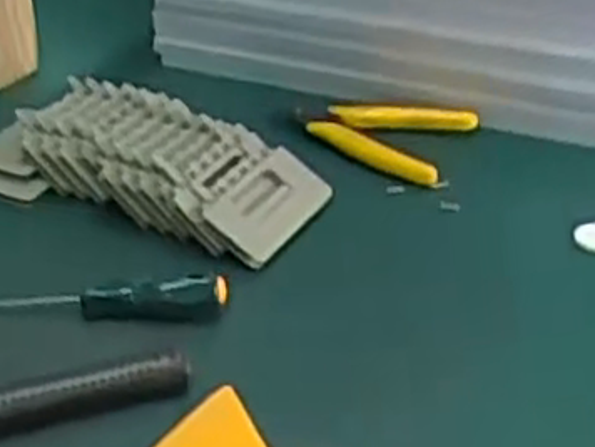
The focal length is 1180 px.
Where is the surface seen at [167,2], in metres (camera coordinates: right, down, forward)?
(-0.087, -0.147, 0.796)

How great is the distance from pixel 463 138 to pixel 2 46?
0.29m

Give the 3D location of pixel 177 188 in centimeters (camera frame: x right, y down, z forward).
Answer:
(-6.3, -1.8, 61.8)

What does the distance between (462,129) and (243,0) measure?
0.533ft

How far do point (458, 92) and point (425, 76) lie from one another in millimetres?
22

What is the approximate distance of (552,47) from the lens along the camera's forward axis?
702mm

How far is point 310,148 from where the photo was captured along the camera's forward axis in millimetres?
693

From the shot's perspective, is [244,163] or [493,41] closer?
[244,163]

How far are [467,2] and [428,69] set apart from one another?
44 millimetres

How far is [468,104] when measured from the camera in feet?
2.39

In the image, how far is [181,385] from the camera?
521 millimetres

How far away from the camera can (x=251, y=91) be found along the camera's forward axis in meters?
0.79

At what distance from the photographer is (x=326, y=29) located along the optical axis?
749mm

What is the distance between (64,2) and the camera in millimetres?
1085

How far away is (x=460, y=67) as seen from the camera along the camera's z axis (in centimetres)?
72.5

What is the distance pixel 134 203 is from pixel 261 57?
183 mm

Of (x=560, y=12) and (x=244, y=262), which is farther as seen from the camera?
(x=560, y=12)

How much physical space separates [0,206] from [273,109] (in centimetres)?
20.0

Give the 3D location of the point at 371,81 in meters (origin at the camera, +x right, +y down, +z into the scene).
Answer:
(0.045, -0.087, 0.743)

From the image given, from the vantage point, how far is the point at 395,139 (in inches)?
28.69

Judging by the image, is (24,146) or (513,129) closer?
(24,146)
